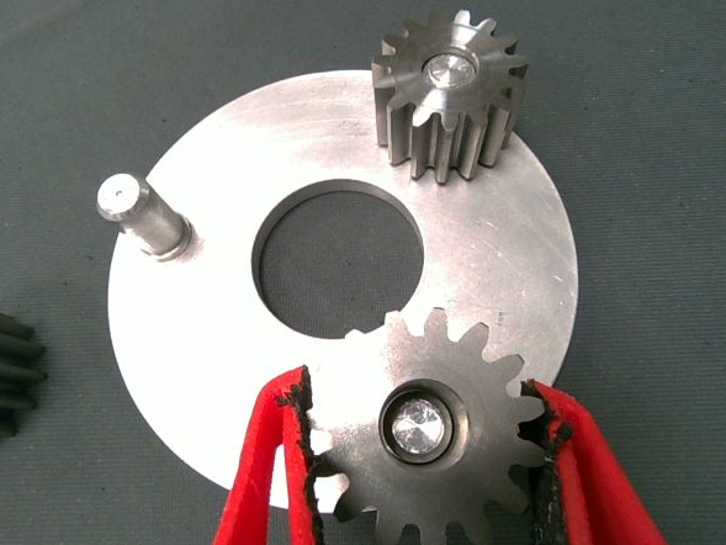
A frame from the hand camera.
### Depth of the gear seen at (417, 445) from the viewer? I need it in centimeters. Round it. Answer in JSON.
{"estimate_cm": 8}

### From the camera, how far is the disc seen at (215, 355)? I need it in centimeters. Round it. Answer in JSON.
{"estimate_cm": 13}

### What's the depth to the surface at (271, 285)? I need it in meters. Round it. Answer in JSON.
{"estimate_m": 0.14}

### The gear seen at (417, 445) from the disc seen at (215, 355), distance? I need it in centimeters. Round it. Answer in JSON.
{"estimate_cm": 7}

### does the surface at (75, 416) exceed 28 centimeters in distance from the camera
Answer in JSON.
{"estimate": false}

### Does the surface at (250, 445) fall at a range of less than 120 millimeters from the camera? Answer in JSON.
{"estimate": true}

